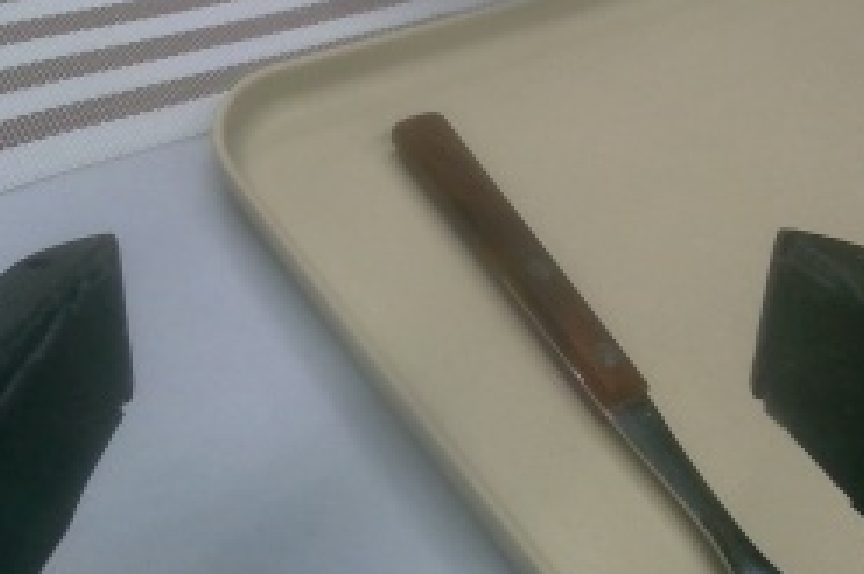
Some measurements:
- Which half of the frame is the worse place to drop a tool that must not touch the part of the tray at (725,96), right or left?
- Right
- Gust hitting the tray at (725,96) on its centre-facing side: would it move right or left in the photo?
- Right
